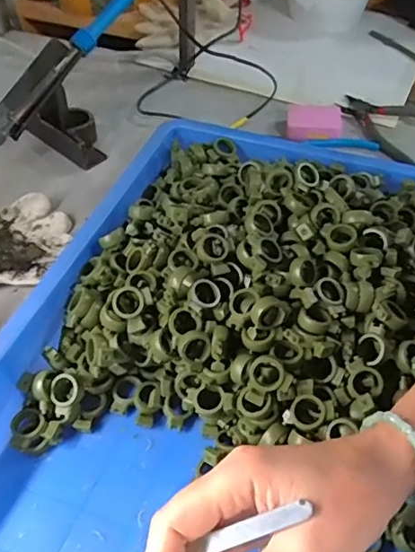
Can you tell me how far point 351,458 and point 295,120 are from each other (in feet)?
1.812

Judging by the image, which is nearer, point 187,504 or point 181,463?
point 187,504

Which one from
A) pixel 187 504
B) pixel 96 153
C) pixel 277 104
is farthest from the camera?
pixel 277 104

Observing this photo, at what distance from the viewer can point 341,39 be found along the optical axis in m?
0.869

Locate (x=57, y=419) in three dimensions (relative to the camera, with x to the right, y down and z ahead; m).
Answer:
(-0.121, 0.116, 0.429)

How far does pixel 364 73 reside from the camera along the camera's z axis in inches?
32.46

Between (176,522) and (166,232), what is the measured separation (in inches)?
11.64

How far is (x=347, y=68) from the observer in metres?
0.832

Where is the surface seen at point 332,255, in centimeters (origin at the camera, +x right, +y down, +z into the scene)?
(11.0, -1.8, 44.7)

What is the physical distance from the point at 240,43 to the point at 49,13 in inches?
15.28

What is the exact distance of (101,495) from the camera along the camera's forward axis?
1.344ft

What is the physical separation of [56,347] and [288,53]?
63.4cm

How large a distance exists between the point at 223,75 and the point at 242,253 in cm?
46.5

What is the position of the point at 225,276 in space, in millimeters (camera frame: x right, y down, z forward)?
(16, 1, 450)

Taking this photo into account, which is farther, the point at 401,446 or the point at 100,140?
the point at 100,140

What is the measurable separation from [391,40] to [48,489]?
84.9cm

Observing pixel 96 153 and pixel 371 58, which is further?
pixel 371 58

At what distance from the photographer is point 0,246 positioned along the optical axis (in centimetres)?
59.1

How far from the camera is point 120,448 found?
43.5cm

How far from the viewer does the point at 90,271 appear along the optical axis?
0.483 metres

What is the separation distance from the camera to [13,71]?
852 millimetres

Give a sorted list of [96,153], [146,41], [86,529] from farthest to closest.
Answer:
[146,41]
[96,153]
[86,529]

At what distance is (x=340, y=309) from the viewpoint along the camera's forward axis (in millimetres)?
415
